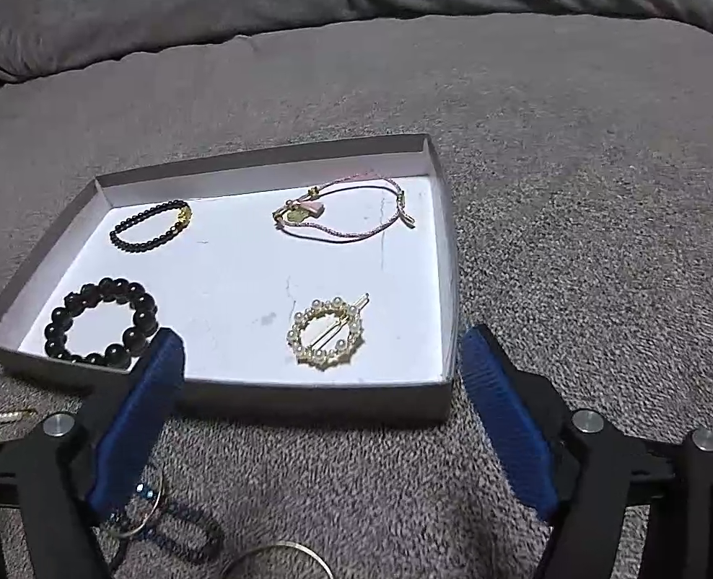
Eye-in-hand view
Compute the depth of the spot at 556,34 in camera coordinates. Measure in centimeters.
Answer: Close to 49.0 centimeters.
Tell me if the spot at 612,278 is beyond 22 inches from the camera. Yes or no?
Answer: no
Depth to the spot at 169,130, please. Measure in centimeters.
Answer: Looks like 44.2 centimeters.
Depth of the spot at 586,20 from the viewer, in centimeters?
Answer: 51.9 centimeters or so.
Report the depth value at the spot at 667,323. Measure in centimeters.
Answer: It's roughly 19.8 centimeters from the lens.
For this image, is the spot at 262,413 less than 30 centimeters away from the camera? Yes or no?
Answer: yes
